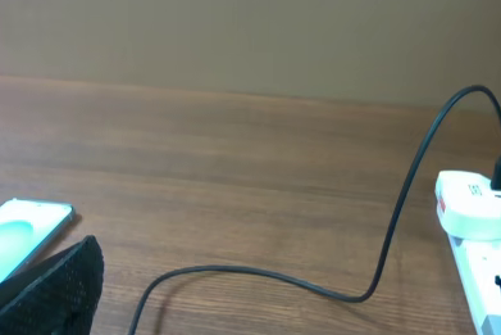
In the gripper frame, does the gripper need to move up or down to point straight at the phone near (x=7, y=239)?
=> Down.
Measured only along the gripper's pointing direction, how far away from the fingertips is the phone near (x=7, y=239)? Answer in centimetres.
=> About 18.8 centimetres.
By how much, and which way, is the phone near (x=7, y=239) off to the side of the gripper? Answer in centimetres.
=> Left 24.3 centimetres.
